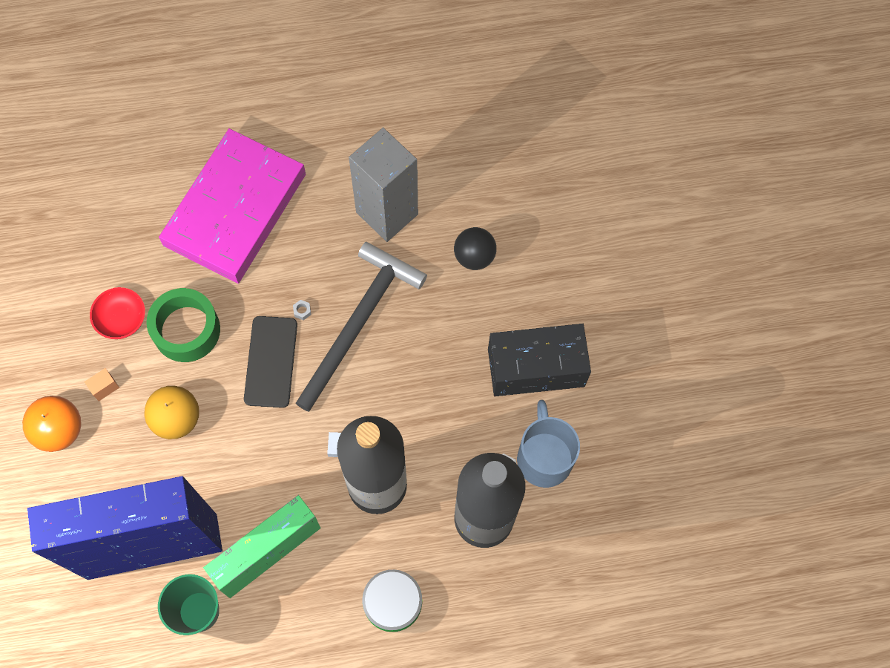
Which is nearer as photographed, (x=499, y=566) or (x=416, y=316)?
(x=499, y=566)

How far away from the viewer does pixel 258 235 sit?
1.929 metres

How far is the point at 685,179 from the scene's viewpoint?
201.2 cm

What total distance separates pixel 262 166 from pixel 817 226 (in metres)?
0.891

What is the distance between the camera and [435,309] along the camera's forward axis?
6.346 ft

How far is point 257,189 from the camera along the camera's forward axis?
195.4 centimetres

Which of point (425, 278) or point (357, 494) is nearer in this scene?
point (357, 494)

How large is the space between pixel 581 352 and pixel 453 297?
23.4cm

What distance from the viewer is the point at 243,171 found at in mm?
1964

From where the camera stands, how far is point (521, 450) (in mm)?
1782

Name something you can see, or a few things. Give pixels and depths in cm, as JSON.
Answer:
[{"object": "nut", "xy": [299, 305], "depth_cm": 192.4}, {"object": "block", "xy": [101, 384], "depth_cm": 185.3}]

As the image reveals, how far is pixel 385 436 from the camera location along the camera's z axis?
1.587 meters

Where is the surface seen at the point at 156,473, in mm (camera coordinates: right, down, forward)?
(-429, 207, 1846)

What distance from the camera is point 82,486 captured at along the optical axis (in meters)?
1.838

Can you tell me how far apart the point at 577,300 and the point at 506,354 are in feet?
0.597

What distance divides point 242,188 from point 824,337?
93.8 cm

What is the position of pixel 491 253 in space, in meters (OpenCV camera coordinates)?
(0.071, -0.124, 1.911)

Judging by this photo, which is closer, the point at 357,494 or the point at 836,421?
the point at 357,494
